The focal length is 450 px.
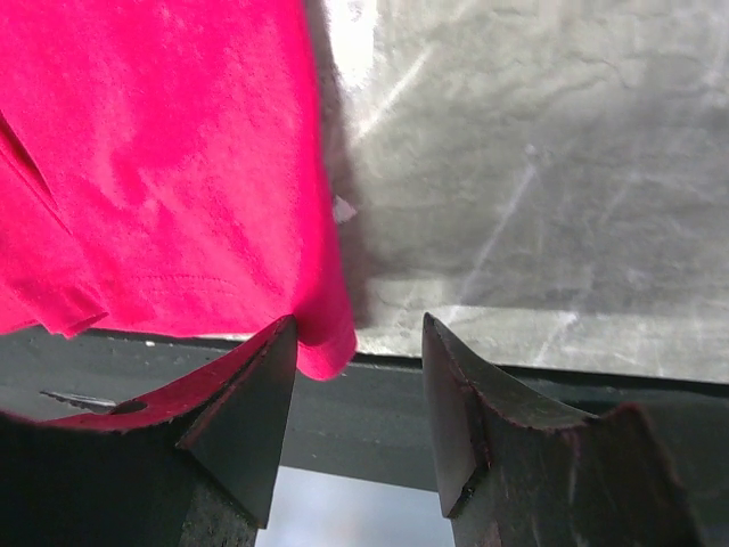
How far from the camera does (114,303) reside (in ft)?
0.612

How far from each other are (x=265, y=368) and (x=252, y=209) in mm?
57

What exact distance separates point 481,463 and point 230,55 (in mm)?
110

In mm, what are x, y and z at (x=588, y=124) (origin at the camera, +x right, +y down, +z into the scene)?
(51, -35, 106)

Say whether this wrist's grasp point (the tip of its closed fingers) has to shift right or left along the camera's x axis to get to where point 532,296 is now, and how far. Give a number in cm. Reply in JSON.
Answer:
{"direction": "right", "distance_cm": 5.8}

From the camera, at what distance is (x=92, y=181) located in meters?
0.155

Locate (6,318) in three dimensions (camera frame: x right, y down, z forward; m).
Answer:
(-0.178, 0.023, 0.215)

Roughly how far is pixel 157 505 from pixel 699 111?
0.128 meters

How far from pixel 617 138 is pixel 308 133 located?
0.078 m

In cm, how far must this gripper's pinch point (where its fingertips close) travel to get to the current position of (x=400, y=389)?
6.4

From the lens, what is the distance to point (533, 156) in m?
0.115

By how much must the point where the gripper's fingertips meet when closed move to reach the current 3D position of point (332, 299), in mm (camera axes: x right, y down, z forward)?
(-9, -9, 5)

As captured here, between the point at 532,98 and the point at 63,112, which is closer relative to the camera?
the point at 532,98

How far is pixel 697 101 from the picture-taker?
0.098 m

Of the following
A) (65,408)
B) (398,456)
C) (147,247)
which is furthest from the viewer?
(65,408)

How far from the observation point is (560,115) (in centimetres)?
10.7

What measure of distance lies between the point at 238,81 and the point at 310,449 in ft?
0.700

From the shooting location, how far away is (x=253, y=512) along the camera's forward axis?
9.7 cm

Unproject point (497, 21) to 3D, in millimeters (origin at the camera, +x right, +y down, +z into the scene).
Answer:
(27, -54, 96)

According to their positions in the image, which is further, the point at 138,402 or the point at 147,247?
the point at 147,247

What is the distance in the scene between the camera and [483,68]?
0.341 feet

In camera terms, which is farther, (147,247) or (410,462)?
(410,462)

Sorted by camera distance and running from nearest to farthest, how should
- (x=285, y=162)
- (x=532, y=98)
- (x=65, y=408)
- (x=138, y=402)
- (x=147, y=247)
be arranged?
(x=138, y=402) < (x=532, y=98) < (x=285, y=162) < (x=147, y=247) < (x=65, y=408)

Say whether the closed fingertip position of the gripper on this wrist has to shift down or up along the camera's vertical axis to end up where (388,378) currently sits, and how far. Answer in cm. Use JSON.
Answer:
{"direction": "down", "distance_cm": 2.9}

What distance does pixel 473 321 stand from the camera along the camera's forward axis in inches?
6.39

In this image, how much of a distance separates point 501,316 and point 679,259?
0.183ft

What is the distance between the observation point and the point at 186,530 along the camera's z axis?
70 mm
